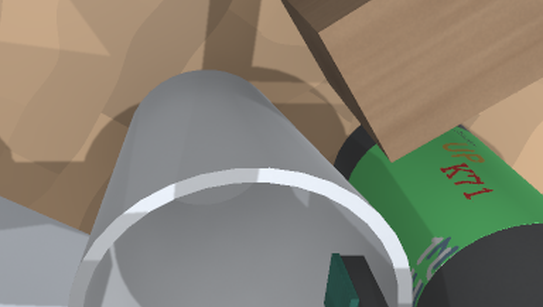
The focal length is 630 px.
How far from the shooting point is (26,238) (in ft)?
0.690

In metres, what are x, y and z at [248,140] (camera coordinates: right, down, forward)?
(-0.005, -0.003, 0.129)

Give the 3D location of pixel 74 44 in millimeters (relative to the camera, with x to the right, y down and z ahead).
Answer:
(-59, -33, 183)

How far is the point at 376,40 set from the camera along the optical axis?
0.462 ft

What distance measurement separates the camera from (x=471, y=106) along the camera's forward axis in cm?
15.3

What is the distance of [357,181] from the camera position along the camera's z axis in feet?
0.651

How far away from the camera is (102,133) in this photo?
7.76 inches

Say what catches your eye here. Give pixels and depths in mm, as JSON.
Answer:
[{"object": "cup", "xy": [222, 269], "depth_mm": 187}]

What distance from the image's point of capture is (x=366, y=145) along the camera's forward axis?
20.3 centimetres

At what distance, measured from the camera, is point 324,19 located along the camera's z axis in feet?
0.465

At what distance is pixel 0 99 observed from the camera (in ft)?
0.609
